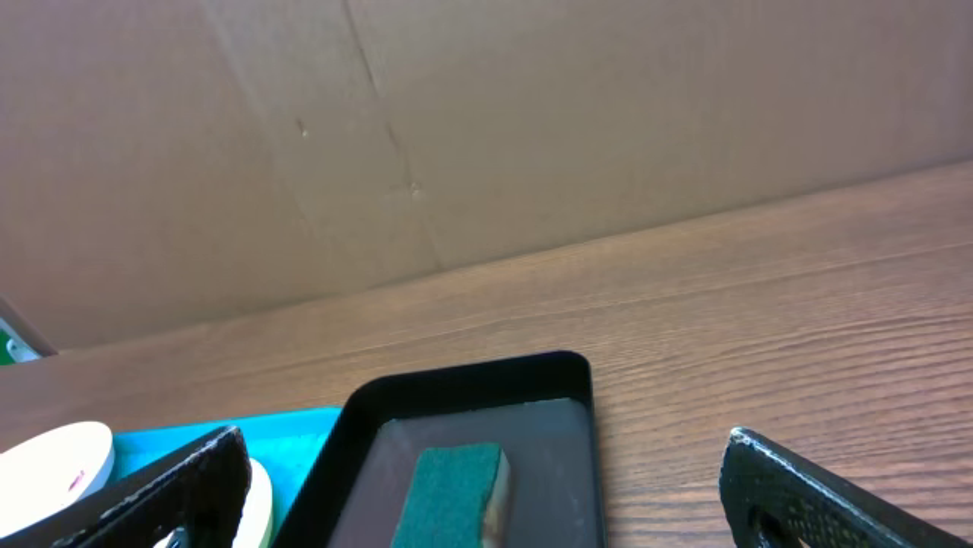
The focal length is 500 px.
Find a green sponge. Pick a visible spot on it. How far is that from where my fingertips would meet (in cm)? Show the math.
Where the fingertips would meet: at (481, 453), depth ~ 9.5 cm
Green sponge: at (453, 510), depth ~ 27.4 cm
Ahead = object depth - fingertip depth = 27.4 - 9.5 = 17.9 cm
Right of the fingertips ~ -1.6 cm
Down from the fingertips ~ 9.8 cm
Straight-line distance = sqrt(ahead**2 + right**2 + down**2) = sqrt(17.9**2 + (-1.6)**2 + 9.8**2) = 20.5 cm
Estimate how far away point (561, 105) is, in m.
0.543
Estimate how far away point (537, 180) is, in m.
0.588
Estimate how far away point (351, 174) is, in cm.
60.6
